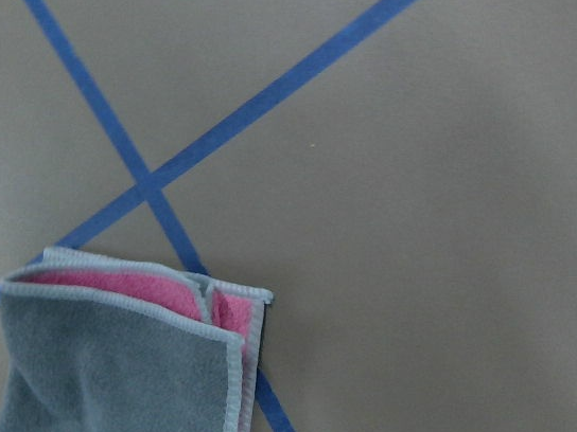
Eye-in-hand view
Which has more distance from the camera: point (x=336, y=329) or point (x=74, y=20)?
Point (x=74, y=20)

What's the depth to point (x=170, y=421)?
Approximately 23.6cm

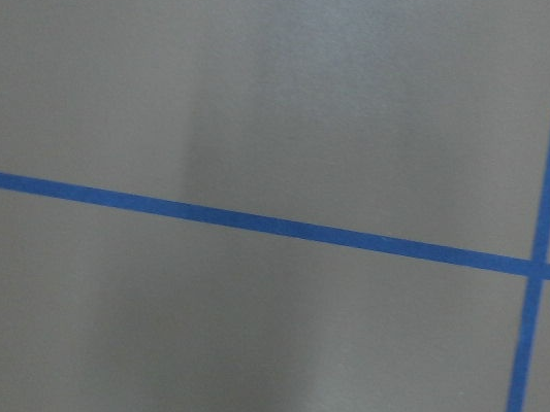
What's the depth to point (x=43, y=292)?
Approximately 30.0cm

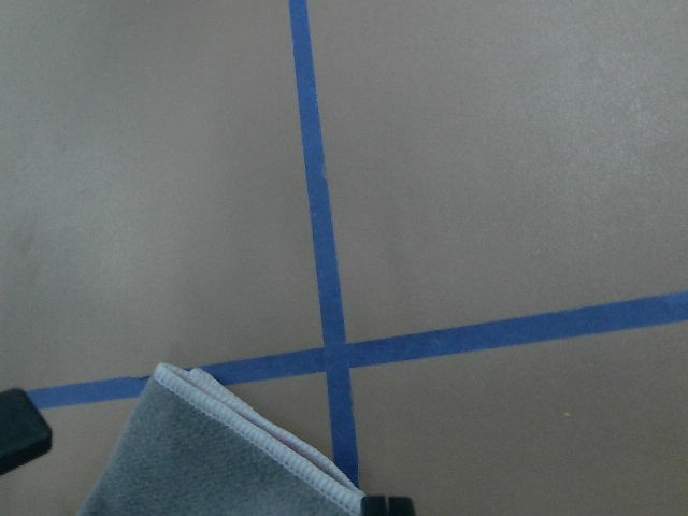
What's the depth to point (x=502, y=133)?
Approximately 20.9cm

